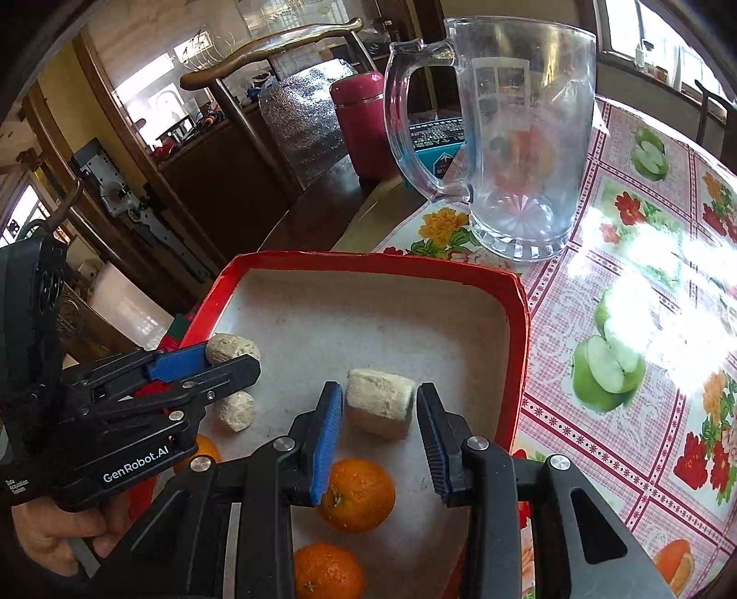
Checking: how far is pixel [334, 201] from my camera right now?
Looks like 0.319 metres.
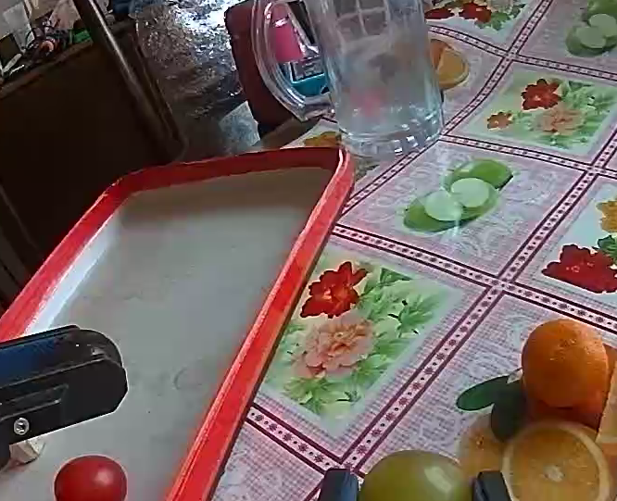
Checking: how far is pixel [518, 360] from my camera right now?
Looks like 0.229 metres.
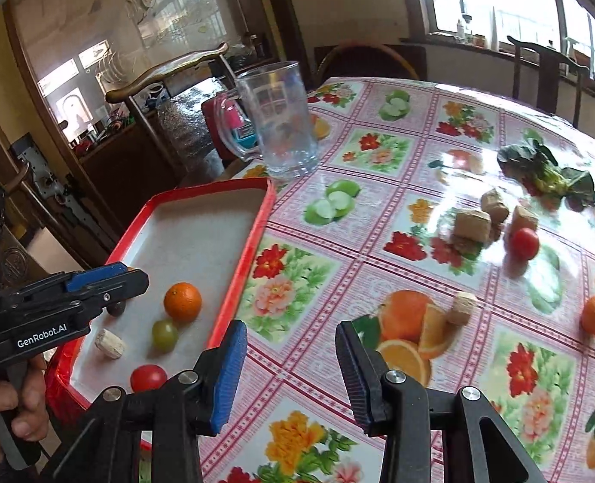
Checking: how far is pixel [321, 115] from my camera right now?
Looks like 0.407 metres.
